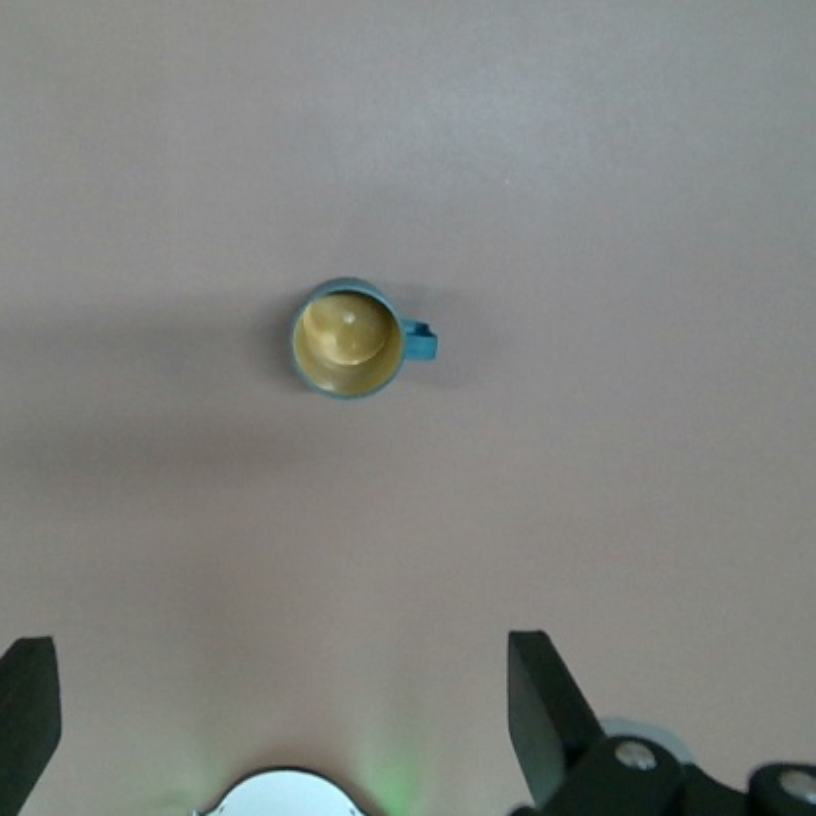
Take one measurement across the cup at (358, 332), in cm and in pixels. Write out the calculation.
Actual size ≈ 9.3 cm
Edges: (296, 370), (394, 311)
Size in the image = √((394 - 296)² + (370 - 311)²) = 114 px
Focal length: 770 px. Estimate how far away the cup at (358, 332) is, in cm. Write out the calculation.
Distance from the camera = focal length · actual size / size in the image = 770 · 9.3 / 114 = 62.8 cm
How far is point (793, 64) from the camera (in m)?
0.574
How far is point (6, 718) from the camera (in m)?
0.126
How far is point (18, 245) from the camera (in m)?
0.627
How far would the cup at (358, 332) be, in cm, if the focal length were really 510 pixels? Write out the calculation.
Distance from the camera = focal length · actual size / size in the image = 510 · 9.3 / 114 = 41.6 cm
